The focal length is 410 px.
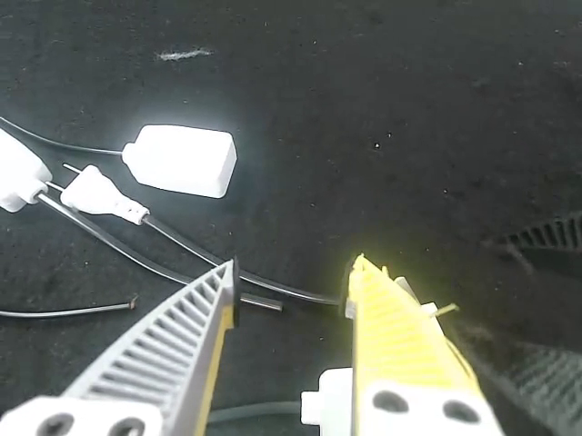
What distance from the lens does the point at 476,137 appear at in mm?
238

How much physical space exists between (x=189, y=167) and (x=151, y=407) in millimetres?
140

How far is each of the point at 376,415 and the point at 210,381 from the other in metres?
0.04

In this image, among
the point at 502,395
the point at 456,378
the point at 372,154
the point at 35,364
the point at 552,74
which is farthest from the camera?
the point at 552,74

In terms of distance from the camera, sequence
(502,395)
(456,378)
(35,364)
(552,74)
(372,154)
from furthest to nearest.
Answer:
(552,74) > (372,154) > (35,364) > (502,395) > (456,378)

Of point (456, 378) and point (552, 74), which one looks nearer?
point (456, 378)

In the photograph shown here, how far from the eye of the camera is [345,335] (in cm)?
18.1

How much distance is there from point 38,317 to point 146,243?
55 millimetres

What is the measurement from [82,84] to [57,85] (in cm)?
1.4

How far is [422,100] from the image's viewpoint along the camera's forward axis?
251 mm

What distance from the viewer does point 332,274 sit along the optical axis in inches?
7.67

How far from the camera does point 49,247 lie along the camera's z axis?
19.6 centimetres

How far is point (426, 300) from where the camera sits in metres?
0.19

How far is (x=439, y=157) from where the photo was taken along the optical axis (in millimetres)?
231

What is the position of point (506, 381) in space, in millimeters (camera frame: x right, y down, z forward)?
(63, 47, 115)

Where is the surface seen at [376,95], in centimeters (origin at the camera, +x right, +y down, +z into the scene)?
(5.9, -7.1, 25.2)

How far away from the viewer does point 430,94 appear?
0.25 metres

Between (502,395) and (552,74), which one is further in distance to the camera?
(552,74)

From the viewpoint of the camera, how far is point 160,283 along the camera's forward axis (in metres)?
0.19

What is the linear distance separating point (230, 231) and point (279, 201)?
30 millimetres

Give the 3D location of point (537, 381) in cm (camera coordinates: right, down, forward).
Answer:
(6.7, 4.4, 10.7)

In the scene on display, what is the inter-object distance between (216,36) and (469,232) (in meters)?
0.20

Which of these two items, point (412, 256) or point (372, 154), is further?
point (372, 154)
